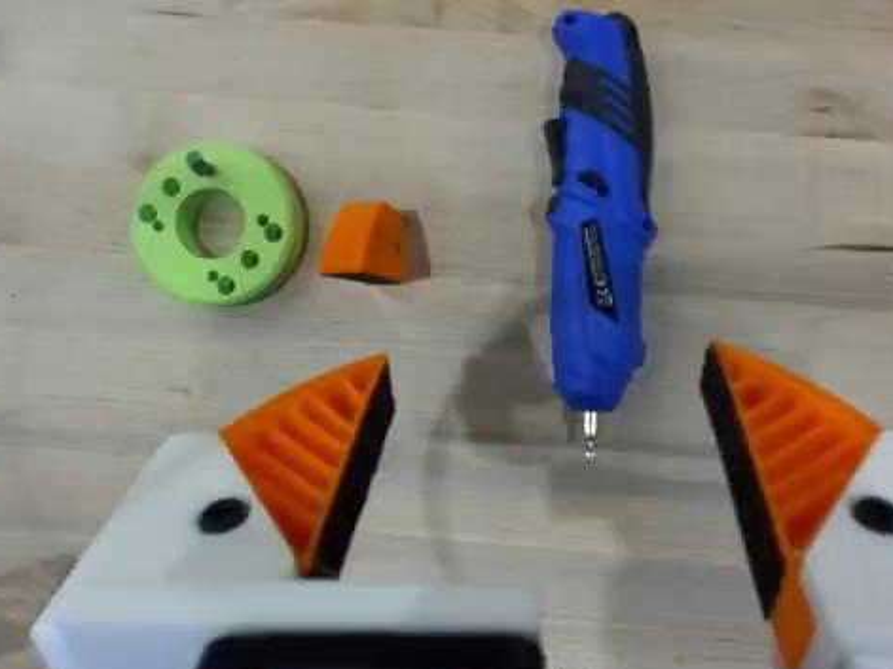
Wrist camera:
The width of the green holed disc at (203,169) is 91 mm.
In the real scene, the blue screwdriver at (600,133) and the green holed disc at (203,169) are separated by 207 mm, point to point.
